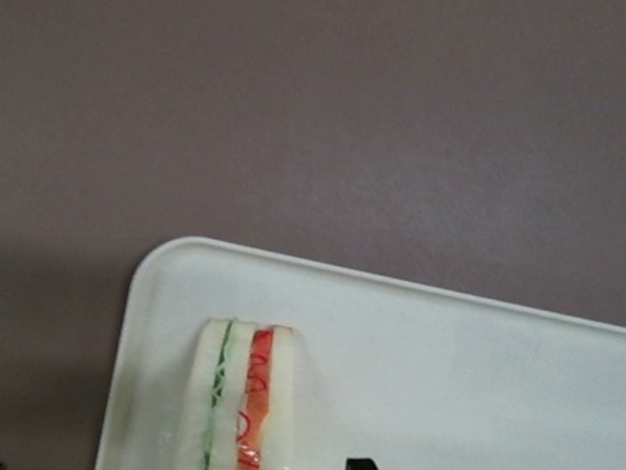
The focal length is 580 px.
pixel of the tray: (494, 420)
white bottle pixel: Not in frame
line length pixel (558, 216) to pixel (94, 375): 27 cm
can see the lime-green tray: N
